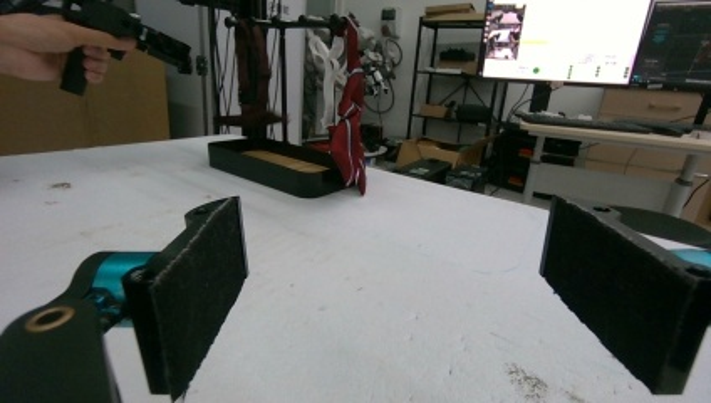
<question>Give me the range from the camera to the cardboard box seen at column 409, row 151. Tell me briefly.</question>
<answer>Roughly 280.6 centimeters from the viewpoint.</answer>
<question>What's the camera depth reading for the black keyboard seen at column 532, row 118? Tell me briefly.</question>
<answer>The camera is 141.1 centimeters from the black keyboard seen at column 532, row 118.</answer>
